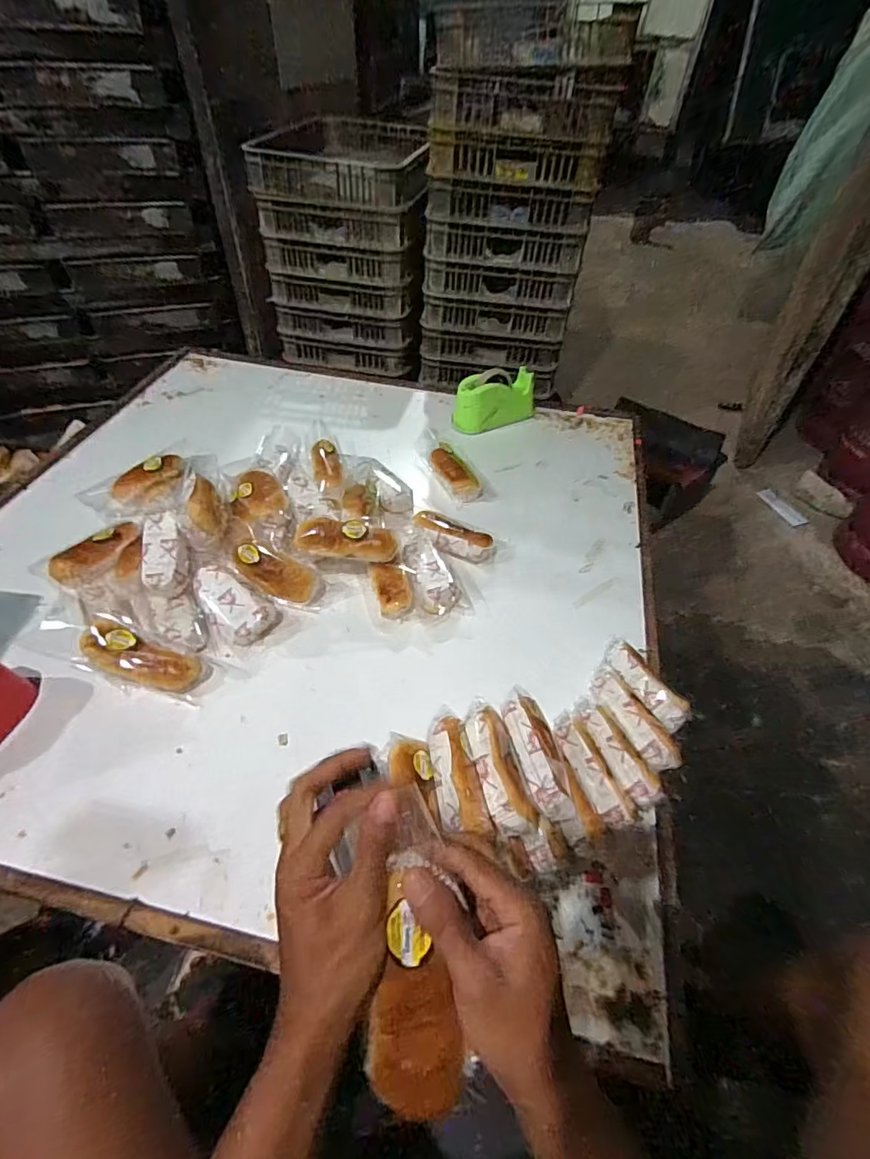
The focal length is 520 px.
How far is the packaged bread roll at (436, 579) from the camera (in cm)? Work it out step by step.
Endpoints: (415, 529), (447, 615)
Real size ≈ 15.4 cm
Size in the image = √((447 − 415)² + (615 − 529)²) = 92 px
Depth = focal length × real size ÷ size in the image = 520 × 15.4 ÷ 92 = 87.0 cm
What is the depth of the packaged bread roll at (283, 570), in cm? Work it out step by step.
Endpoints: (233, 559), (321, 592)
Real size ≈ 15.1 cm
Size in the image = √((321 − 233)² + (592 − 559)²) = 94 px
Depth = focal length × real size ÷ size in the image = 520 × 15.1 ÷ 94 = 83.5 cm
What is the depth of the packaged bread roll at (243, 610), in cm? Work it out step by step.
Endpoints: (196, 572), (274, 628)
Real size ≈ 14.7 cm
Size in the image = √((274 − 196)² + (628 − 572)²) = 96 px
Depth = focal length × real size ÷ size in the image = 520 × 14.7 ÷ 96 = 79.6 cm
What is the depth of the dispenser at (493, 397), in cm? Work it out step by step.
Endpoints: (454, 401), (534, 401)
Real size ≈ 18.4 cm
Size in the image = 534 − 454 = 80 px
Depth = focal length × real size ÷ size in the image = 520 × 18.4 ÷ 80 = 119.6 cm
